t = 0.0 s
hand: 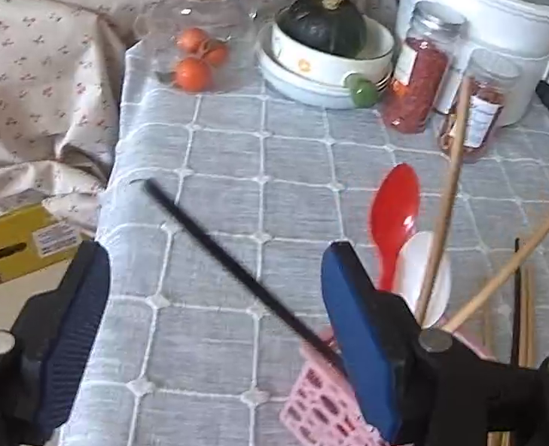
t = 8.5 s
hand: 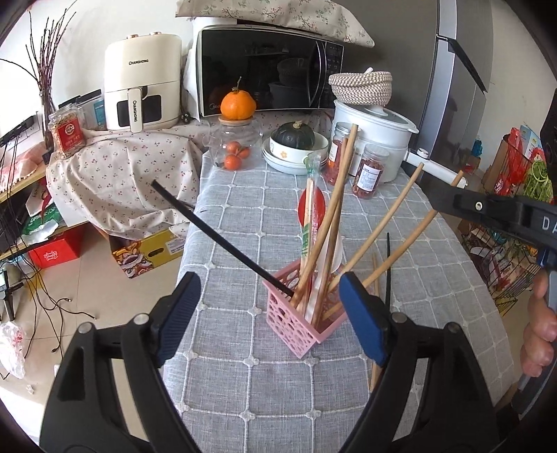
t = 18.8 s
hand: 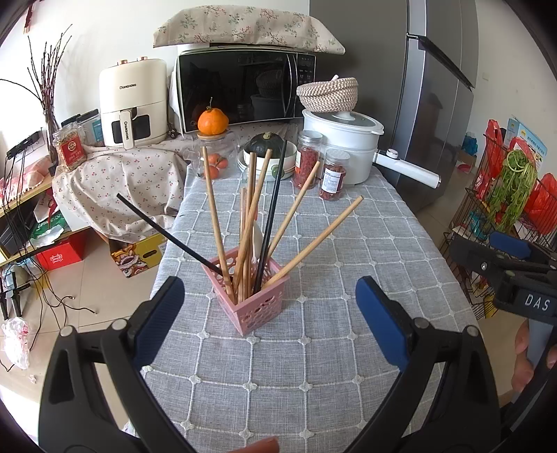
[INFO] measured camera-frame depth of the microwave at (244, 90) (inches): 22.0
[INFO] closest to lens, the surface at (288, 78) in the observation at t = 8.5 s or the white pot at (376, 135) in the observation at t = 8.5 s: white pot at (376, 135) in the observation at t = 8.5 s
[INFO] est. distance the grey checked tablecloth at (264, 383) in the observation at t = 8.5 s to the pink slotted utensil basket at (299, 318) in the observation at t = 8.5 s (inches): 4.3
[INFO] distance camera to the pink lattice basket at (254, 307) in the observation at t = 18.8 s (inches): 8.9
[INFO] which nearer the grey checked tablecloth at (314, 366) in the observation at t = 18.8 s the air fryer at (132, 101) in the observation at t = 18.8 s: grey checked tablecloth
